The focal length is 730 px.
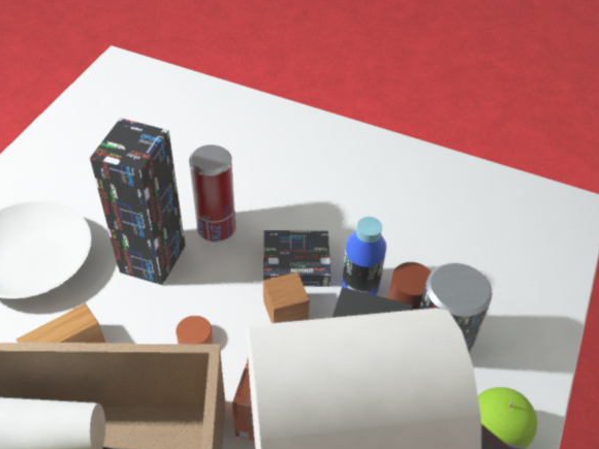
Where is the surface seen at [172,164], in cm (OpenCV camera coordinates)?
(-14.8, -7.0, 86.5)

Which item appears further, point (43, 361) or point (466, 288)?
point (466, 288)

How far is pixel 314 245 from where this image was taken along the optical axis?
95.5cm

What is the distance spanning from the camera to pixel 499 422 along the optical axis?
75.5cm

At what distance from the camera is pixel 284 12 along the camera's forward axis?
281.3cm

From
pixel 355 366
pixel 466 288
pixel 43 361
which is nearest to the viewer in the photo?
pixel 355 366

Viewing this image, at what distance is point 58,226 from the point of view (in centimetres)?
98.0

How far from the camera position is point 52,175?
105.9 cm

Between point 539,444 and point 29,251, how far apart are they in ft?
2.21

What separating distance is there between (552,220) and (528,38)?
1925 millimetres

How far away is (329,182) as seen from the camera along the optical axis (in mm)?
1068

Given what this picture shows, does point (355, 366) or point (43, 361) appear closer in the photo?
point (355, 366)

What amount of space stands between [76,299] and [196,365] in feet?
0.80

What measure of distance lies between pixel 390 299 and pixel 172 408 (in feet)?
0.93

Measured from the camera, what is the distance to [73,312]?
85.2 centimetres

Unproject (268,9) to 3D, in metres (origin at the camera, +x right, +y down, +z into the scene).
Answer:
(-0.119, -0.815, 2.823)

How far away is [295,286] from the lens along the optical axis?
88.7 cm
